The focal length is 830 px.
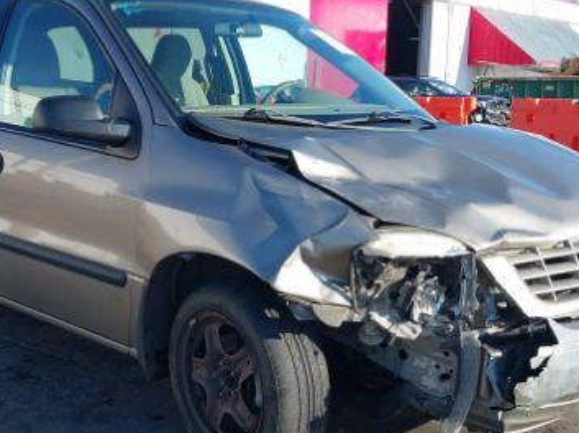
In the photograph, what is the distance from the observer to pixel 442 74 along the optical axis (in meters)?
33.6

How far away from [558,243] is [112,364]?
2.34 meters

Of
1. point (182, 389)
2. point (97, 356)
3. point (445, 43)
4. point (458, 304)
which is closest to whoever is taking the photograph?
point (458, 304)

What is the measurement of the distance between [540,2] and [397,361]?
40.3m

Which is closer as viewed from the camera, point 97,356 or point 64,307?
point 64,307

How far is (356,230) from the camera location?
2729mm

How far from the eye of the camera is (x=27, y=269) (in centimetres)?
376

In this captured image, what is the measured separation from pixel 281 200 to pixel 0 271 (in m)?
1.76

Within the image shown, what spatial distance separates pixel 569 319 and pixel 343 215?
2.80ft

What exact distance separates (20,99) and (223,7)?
112 cm

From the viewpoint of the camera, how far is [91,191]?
3412 mm

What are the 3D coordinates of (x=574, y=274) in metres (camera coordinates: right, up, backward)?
(0.99, -0.21, -3.01)

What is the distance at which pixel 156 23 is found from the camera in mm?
3732

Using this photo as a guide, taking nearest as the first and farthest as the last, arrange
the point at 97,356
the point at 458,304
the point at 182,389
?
1. the point at 458,304
2. the point at 182,389
3. the point at 97,356

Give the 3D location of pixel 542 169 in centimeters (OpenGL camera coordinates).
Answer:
(101, 19, -346)

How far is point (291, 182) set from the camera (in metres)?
2.90

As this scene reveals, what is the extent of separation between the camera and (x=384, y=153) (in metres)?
3.21

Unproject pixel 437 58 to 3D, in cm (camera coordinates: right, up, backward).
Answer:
(567, 611, -3317)

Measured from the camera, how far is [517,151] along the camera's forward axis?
3.62 meters

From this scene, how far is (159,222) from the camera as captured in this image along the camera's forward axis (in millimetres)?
3151

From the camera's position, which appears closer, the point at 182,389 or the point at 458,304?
the point at 458,304

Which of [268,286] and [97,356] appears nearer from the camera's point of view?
[268,286]

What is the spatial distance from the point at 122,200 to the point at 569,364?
5.72 ft
